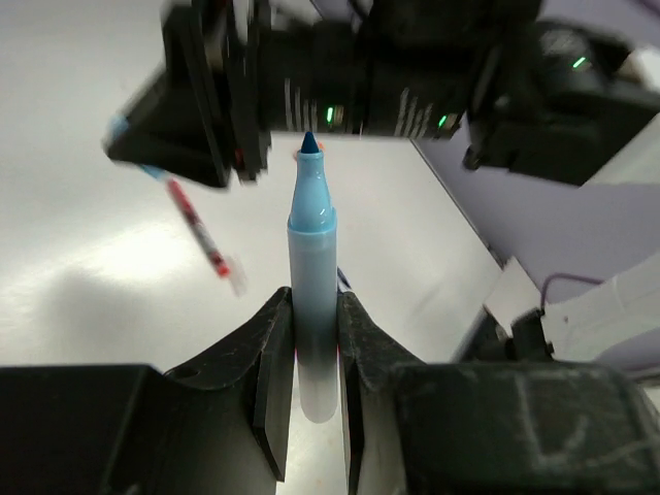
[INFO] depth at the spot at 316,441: 39.1 centimeters
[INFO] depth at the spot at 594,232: 70.6 centimeters
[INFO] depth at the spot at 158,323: 35.6 centimeters
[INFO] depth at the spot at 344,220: 55.8 centimeters
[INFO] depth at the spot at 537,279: 80.1 centimeters
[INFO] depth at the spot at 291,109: 20.1 centimeters
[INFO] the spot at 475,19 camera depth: 17.2 centimeters
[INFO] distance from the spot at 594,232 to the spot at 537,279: 14.1 centimeters
